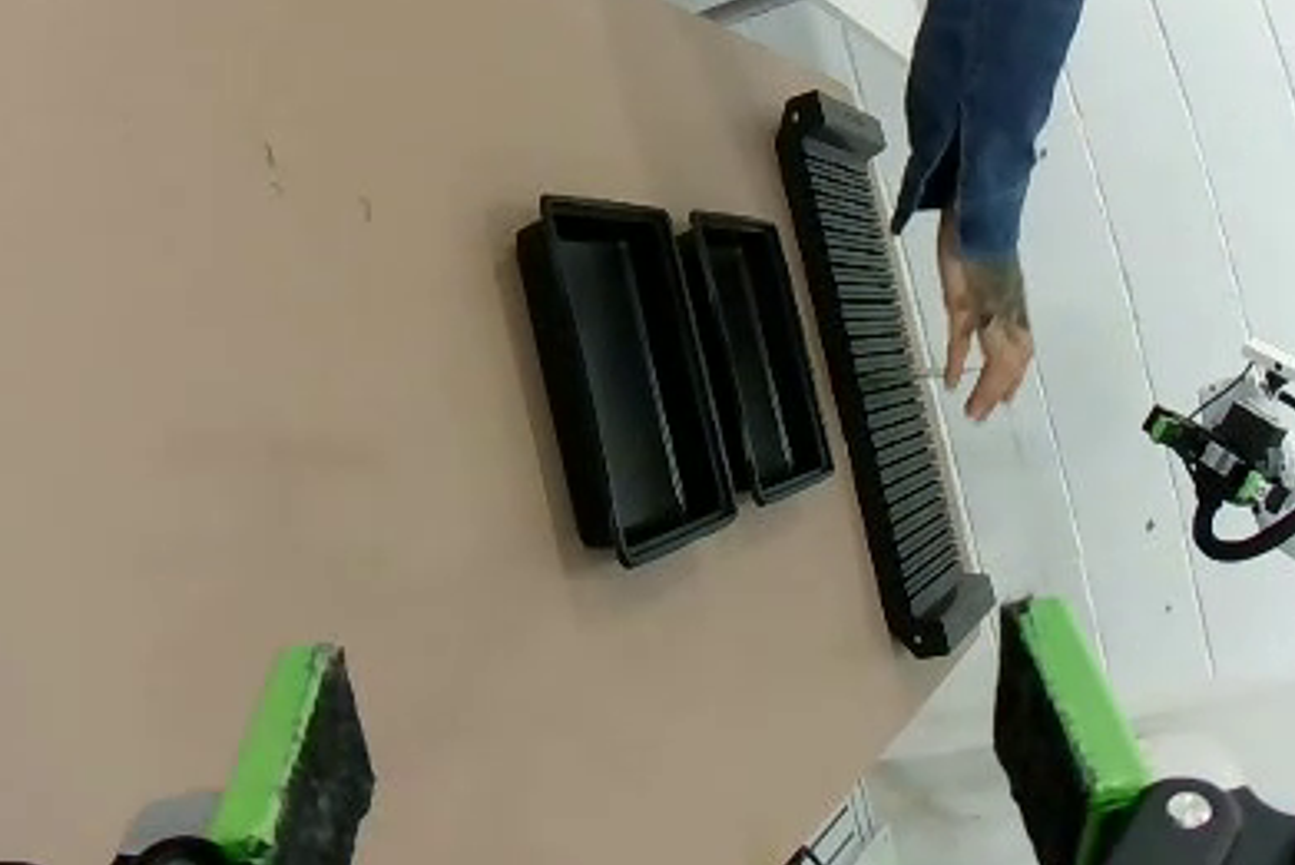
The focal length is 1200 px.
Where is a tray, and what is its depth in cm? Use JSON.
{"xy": [654, 435], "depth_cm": 67.3}
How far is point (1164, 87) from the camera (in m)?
1.969
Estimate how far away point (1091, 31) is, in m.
2.034
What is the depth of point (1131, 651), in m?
1.960
